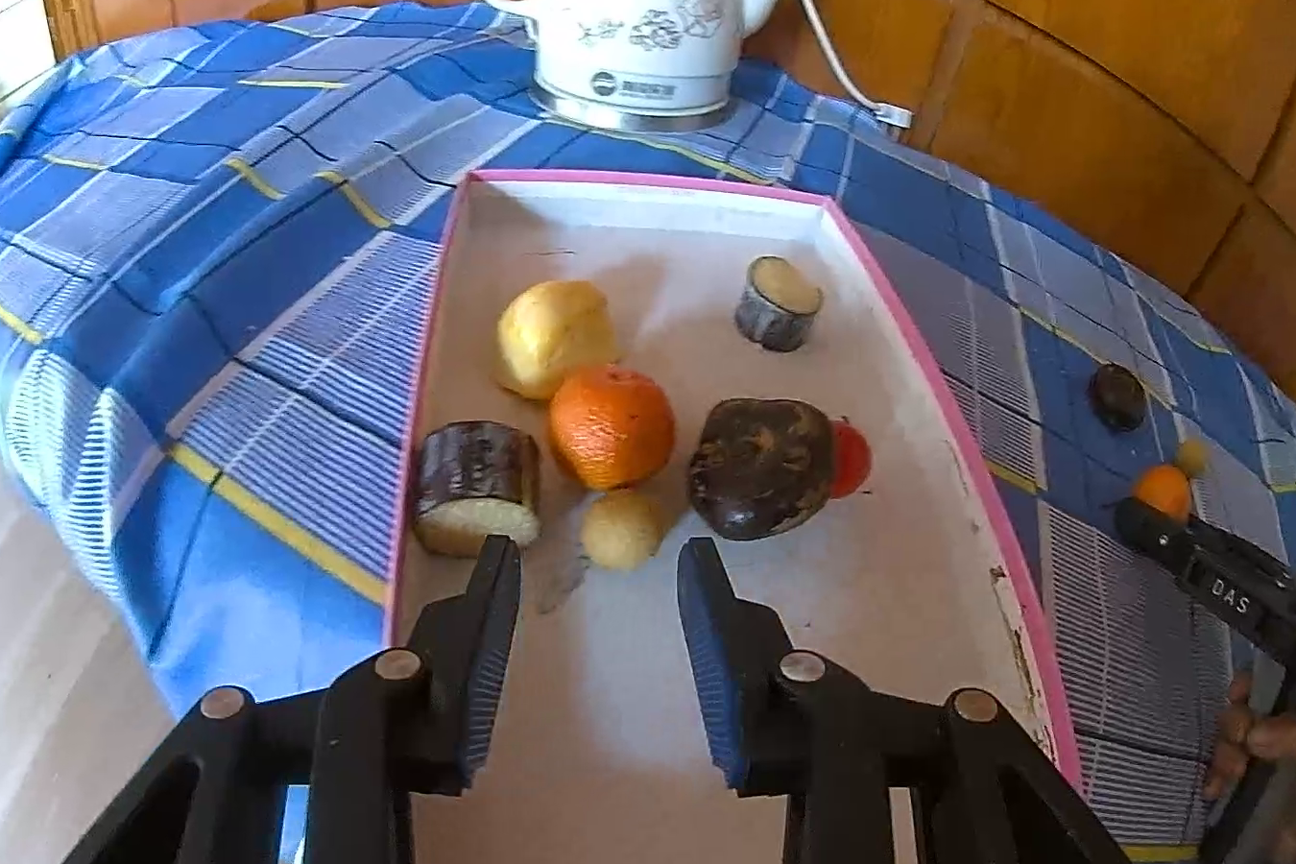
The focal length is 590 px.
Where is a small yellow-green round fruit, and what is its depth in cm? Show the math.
Location: (624, 527)
Opposite edges: (581, 530), (662, 530)
Size in the image = 662 - 581 = 81 px
Actual size ≈ 2.3 cm
Distance = focal length * actual size / size in the image = 590 * 2.3 / 81 = 16.8 cm
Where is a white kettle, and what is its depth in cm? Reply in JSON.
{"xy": [645, 8], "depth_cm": 30.9}
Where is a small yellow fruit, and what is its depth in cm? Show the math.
Location: (554, 328)
Opposite edges: (496, 367), (607, 304)
Size in the image = sqrt((607 - 496)^2 + (367 - 304)^2) = 128 px
Actual size ≈ 4.6 cm
Distance = focal length * actual size / size in the image = 590 * 4.6 / 128 = 21.2 cm
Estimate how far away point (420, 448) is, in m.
0.163
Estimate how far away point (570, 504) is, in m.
0.183
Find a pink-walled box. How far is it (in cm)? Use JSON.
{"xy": [597, 848], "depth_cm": 11.8}
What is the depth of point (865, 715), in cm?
6.1
